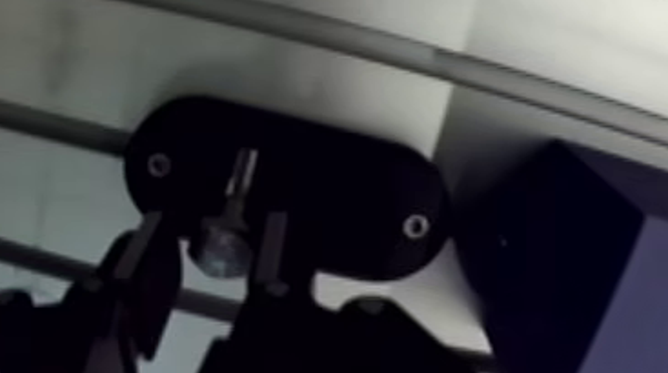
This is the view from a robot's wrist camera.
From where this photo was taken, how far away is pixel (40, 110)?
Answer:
Around 21.3 centimeters.
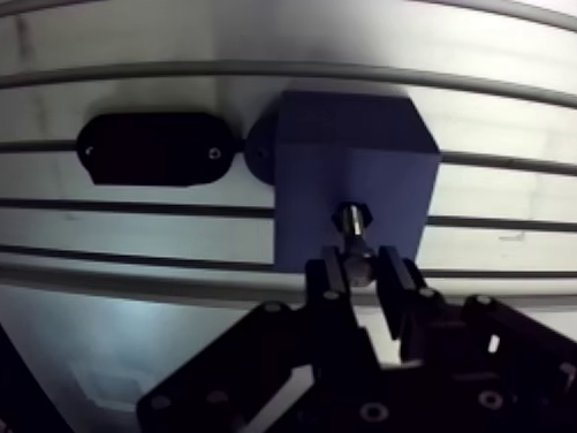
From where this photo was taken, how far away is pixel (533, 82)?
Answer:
Around 23.0 centimeters.
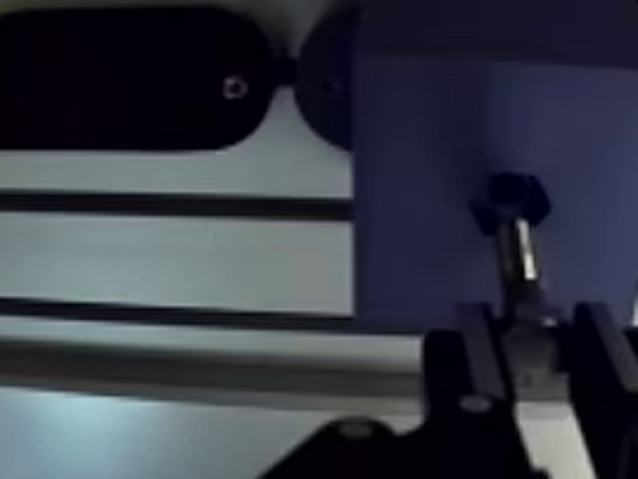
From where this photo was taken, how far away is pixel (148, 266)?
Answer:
Around 32.7 centimeters.
